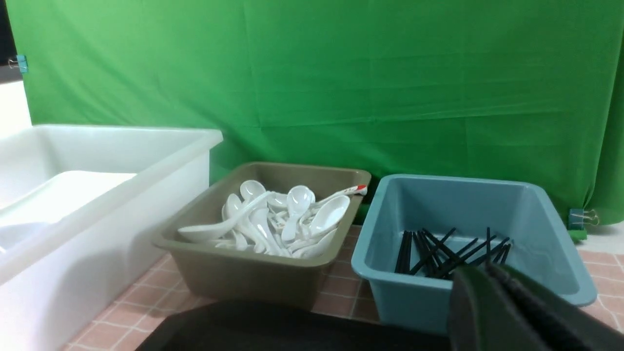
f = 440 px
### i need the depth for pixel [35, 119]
0.858 meters.

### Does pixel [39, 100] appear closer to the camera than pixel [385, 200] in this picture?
Nope.

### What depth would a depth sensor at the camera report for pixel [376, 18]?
0.652 meters.

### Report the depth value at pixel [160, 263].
0.655 meters.

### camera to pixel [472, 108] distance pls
0.672 meters.

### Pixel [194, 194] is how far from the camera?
0.698 meters.

